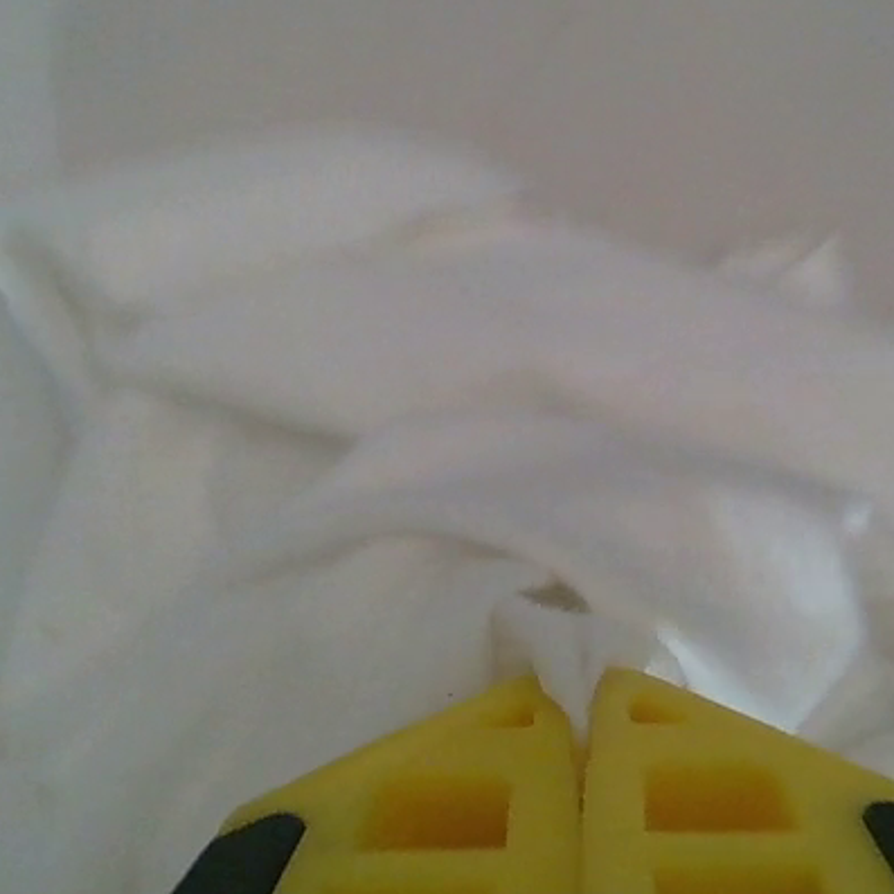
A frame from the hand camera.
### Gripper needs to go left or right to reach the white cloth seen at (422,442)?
The answer is left.

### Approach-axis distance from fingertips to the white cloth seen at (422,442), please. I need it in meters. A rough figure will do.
That'd be 0.07 m.

